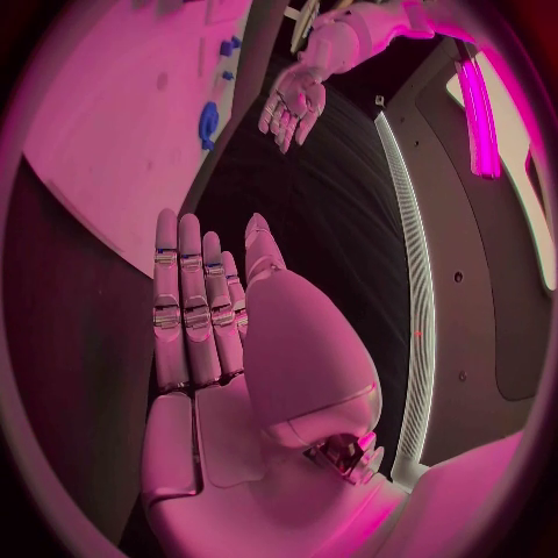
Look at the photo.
From where the picture was taken, the blue gear located at (209, 122) is about 23.4 centimeters away.
The point at (293, 190) sits 92.3 centimeters from the camera.
Comparing the point at (340, 267) and the point at (357, 192), the smaller distance from the camera belongs to the point at (340, 267).
